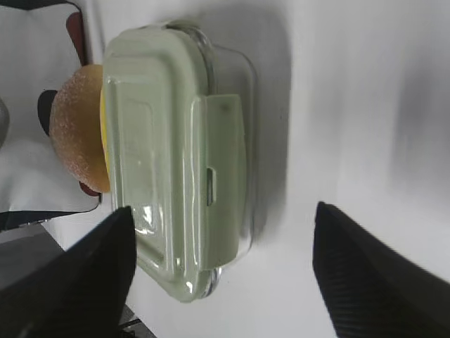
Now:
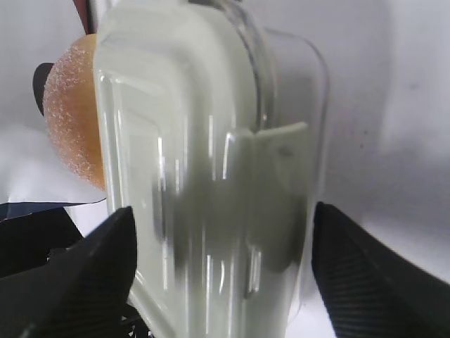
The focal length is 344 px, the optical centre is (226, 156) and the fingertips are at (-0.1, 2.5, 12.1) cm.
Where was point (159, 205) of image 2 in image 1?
[151, 160]
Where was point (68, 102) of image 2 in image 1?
[72, 114]
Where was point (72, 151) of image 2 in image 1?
[74, 153]
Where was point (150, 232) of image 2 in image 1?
[144, 187]
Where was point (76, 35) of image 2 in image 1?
[74, 69]
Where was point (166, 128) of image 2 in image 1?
[155, 104]
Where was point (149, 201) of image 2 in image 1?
[143, 159]
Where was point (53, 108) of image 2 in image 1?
[60, 119]
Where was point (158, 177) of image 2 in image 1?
[149, 140]
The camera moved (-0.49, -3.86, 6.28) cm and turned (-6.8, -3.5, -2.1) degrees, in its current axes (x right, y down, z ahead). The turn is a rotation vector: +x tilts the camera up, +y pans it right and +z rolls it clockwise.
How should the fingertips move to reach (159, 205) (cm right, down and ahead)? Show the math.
Match in image 1: (151, 160)
Lens distortion: small
With the camera's turn undone = (151, 160) rotated by (6.8, 3.5, 2.1) degrees = (173, 117)
Shift in y = 117 - 205 = -88 px
Pixels from centre = 117 - 156 = -39 px
Depth = (focal length × move down - pixels from centre × move ahead) / shift = (344 × (-3.86) - (-39) × 6.28) / (-88) = (-1327.84 - (-244.92)) / (-88) = -1082.92 / (-88) = 12.3 cm
Right of the camera = (x - centre x) × depth / focal length = (159 - 226) × 12.3 / 344 = -2.4 cm
Down from the camera = (y - centre y) × depth / focal length = (205 - 156) × 12.3 / 344 = 1.8 cm
From the fingertips = (right, down, depth) - fingertips = (-2.4, 1.8, 12.3) - (-0.1, 2.5, 12.1) = (-2.3, -0.7, 0.2) cm
Would closing now pinch that exact spot? maybe
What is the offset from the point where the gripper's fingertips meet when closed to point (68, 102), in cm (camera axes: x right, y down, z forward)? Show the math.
Match in image 1: (72, 114)
Lens distortion: small
With the camera's turn undone = (72, 114) rotated by (6.8, 3.5, 2.1) degrees = (96, 68)
Shift in y = 68 - 102 = -34 px
Pixels from centre = 68 - 156 = -88 px
Depth = (focal length × move down - pixels from centre × move ahead) / shift = (344 × (-3.86) - (-88) × 6.28) / (-34) = (-1327.84 - (-552.64)) / (-34) = -775.2 / (-34) = 22.8 cm
Right of the camera ≈ -10.4 cm
Down from the camera ≈ -3.5 cm
From the fingertips = (right, down, depth) - fingertips = (-10.4, -3.5, 22.8) - (-0.1, 2.5, 12.1) = (-10.3, -6.0, 10.7) cm
Would closing now pinch that exact spot? no
